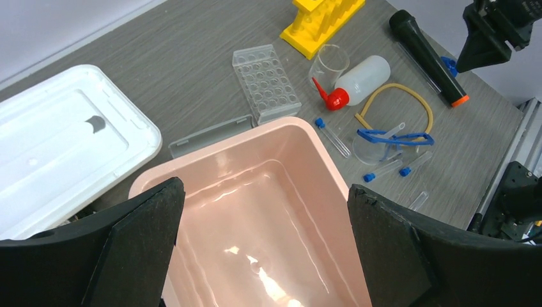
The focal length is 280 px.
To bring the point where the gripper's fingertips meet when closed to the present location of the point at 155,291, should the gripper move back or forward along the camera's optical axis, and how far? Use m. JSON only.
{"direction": "back", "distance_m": 0.036}

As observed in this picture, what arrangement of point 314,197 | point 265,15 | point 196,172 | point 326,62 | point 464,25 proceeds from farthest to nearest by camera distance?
1. point 464,25
2. point 265,15
3. point 326,62
4. point 314,197
5. point 196,172

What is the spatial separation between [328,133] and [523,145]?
0.453 metres

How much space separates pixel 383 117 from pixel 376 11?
0.932 ft

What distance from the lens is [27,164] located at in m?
0.362

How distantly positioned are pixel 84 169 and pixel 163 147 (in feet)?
0.362

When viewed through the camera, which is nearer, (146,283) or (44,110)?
(146,283)

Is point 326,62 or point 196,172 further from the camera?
point 326,62

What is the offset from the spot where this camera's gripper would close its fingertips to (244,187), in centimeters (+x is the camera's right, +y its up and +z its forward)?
(-3.8, -3.3, 28.2)

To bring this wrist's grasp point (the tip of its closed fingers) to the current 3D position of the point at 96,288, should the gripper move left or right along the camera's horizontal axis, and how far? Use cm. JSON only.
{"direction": "left", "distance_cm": 4.4}

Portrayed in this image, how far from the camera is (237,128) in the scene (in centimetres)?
33.0

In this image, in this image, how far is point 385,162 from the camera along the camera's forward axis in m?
0.505

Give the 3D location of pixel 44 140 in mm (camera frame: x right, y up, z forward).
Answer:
(-314, 19, 379)

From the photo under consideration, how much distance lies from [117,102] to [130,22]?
0.186 m

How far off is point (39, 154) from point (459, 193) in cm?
68.8

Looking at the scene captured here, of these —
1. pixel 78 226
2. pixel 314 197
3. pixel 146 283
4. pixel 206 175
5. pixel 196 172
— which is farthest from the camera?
pixel 314 197

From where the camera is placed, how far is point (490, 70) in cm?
66.7

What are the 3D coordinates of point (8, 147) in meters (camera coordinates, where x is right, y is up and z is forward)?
(-0.353, 0.009, 0.368)

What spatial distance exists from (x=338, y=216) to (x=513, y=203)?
1.283ft

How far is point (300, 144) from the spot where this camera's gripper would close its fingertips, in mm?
204

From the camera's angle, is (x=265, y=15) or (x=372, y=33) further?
(x=372, y=33)

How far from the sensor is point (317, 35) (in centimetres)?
55.0

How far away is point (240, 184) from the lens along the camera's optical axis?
16.87 inches

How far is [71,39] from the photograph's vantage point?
463 millimetres

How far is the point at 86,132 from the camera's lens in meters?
0.390

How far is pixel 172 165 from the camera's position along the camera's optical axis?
0.920 feet

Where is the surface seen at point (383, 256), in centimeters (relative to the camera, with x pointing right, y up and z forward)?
(4.2, -3.8, 10.3)
